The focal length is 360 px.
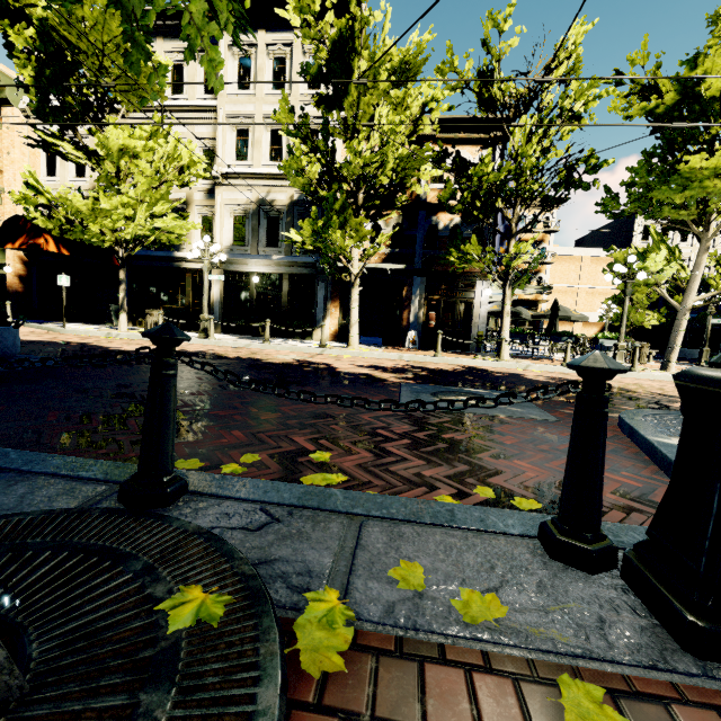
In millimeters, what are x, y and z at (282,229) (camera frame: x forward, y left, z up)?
(16438, 3570, 5984)

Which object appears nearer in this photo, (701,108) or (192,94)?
(701,108)

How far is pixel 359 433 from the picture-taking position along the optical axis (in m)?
3.58

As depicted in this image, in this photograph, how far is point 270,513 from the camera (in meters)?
1.74

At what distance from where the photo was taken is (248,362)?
8.48 m

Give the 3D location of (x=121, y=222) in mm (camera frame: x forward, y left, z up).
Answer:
(11758, 7808, 4501)

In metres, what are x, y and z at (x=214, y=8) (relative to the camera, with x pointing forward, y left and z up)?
(2.30, 0.93, 2.25)

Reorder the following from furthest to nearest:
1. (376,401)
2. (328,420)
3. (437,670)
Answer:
(328,420), (376,401), (437,670)

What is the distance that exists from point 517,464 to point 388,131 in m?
10.2

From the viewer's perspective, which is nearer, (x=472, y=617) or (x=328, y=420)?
(x=472, y=617)

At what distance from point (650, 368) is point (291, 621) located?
1583cm

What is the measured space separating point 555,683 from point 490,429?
3.14 metres

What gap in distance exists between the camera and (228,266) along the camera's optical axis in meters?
16.7

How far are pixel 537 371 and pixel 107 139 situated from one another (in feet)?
48.8

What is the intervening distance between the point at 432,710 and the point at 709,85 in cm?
1501

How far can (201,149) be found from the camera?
55.2 feet

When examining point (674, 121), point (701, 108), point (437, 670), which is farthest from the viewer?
point (674, 121)

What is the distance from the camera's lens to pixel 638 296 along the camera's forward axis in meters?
24.5

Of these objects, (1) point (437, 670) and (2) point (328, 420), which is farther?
(2) point (328, 420)

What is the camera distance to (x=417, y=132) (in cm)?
1138

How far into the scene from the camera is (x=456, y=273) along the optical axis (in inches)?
620

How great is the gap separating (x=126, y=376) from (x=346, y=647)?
5.93 metres

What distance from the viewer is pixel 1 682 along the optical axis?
84cm
